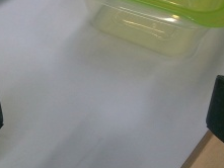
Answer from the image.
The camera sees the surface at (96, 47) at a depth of 17.8 cm.
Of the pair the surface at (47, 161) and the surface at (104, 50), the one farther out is the surface at (104, 50).
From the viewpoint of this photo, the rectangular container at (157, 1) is 13.5 cm away.
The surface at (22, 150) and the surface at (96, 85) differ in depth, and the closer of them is the surface at (22, 150).
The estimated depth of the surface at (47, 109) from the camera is 14.7 cm.
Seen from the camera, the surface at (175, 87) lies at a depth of 15.9 cm.
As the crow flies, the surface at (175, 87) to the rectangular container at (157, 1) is 6.0 cm.
